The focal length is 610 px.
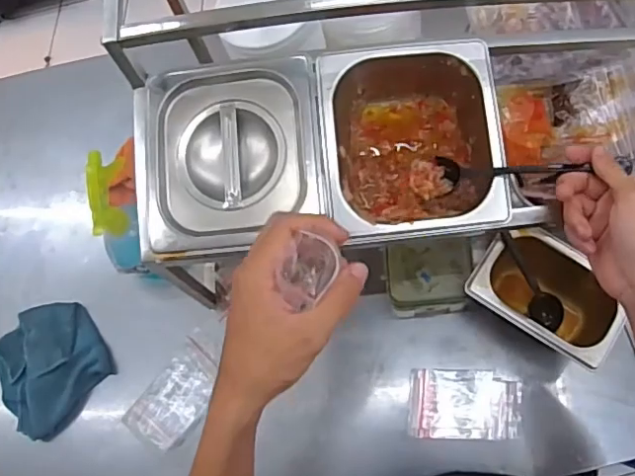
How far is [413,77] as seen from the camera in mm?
642

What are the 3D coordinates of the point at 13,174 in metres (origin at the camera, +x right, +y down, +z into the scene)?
(-0.484, -0.091, 0.870)

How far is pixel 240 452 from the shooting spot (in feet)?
1.346

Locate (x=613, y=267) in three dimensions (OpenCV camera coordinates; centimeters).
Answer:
(24.4, 2.8, 46.0)

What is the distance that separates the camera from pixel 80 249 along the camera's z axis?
82.6 centimetres

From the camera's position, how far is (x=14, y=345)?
78.2 centimetres

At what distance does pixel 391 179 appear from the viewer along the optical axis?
1.998 ft

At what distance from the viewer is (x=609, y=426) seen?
58.80 inches

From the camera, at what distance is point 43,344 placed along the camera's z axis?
73.9 cm

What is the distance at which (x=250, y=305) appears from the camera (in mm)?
402

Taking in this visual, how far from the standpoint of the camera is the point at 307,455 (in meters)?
0.739

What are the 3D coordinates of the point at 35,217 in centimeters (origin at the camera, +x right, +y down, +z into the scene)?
(-42.8, -2.4, 84.7)
